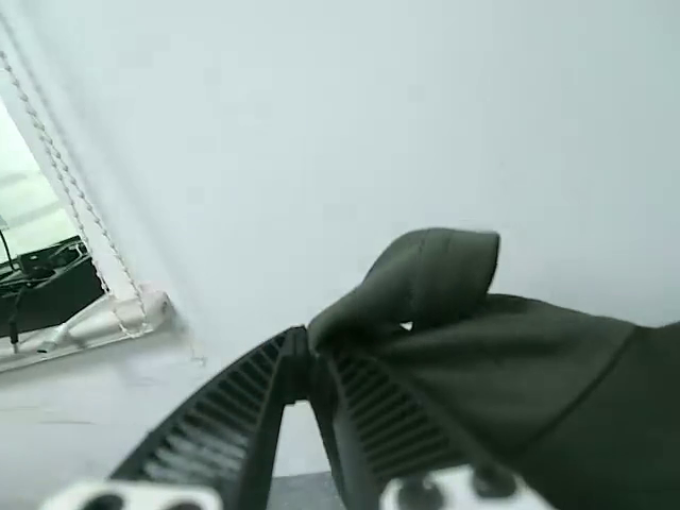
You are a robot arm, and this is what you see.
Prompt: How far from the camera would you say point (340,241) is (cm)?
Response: 47 cm

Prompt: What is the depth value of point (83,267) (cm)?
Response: 54 cm

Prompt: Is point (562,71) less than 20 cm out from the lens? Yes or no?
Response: no

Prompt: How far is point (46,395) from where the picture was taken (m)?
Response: 0.58 m

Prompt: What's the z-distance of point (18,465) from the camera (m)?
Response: 0.64 m

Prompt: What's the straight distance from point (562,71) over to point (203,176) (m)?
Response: 0.33 m

